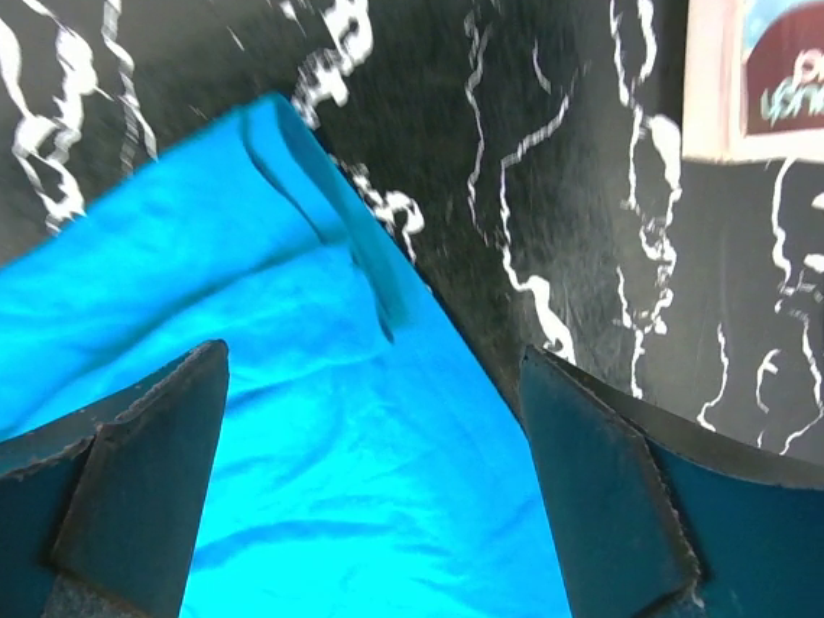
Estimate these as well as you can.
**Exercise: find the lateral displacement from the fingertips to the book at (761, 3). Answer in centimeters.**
Right by 11.9 cm

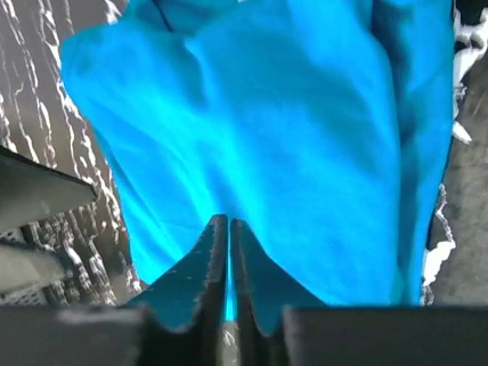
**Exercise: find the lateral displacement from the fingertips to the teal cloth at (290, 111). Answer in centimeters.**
Right by 2.6 cm

